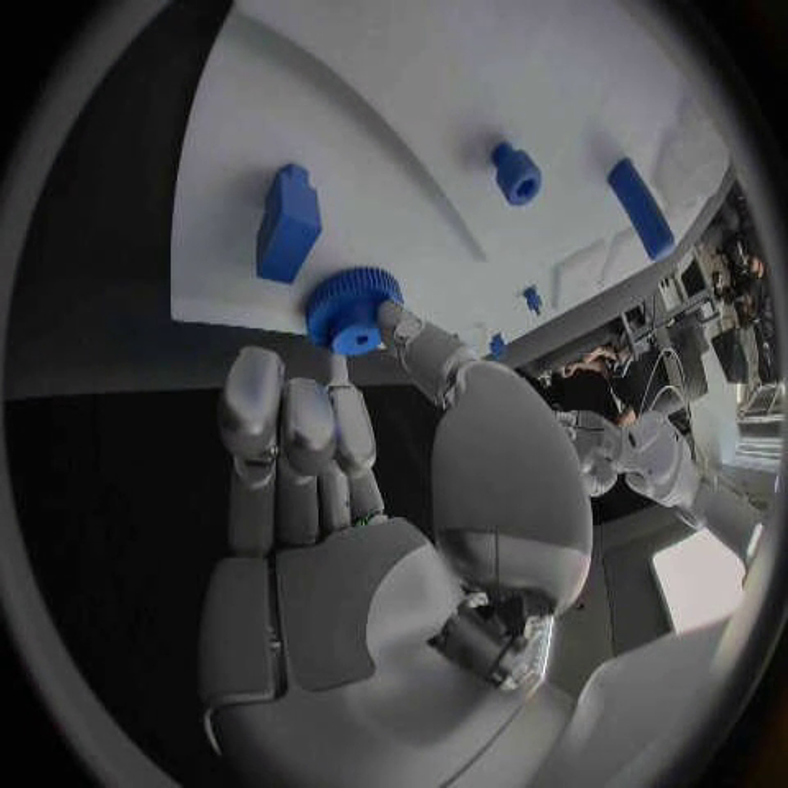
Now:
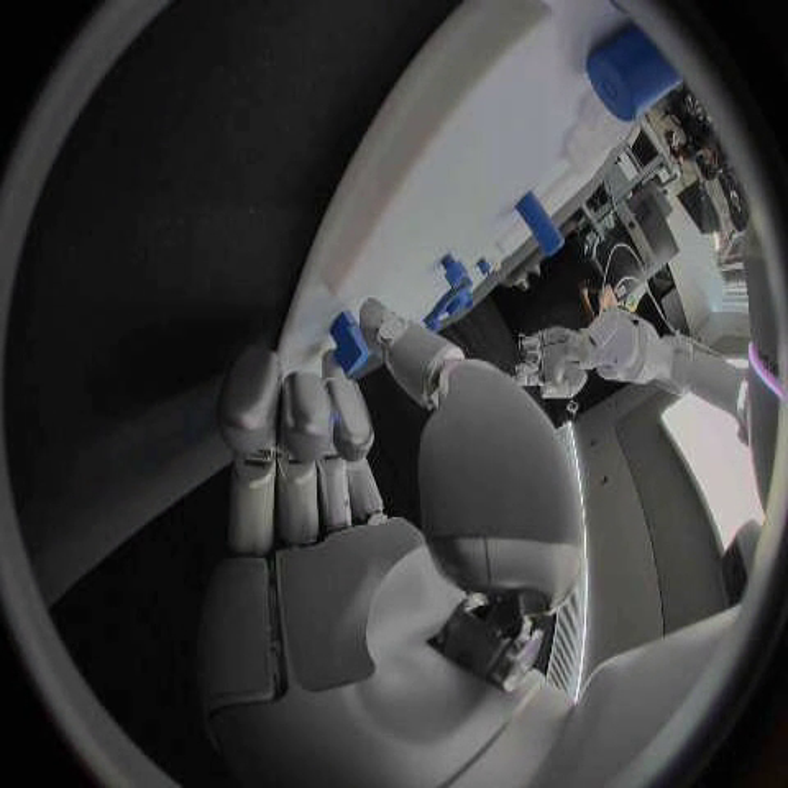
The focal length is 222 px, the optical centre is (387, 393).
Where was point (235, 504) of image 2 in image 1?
on the gripper
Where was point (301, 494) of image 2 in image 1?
moved
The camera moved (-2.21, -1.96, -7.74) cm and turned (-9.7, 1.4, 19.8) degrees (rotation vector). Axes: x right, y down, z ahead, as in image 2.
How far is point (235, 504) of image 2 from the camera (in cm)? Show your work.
In image 1: it moves with the camera, so can't triangulate
Estimated depth ≈ 7.2 cm
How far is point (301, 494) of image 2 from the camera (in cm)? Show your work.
In image 1: it moved, so can't triangulate
Estimated depth ≈ 8.6 cm
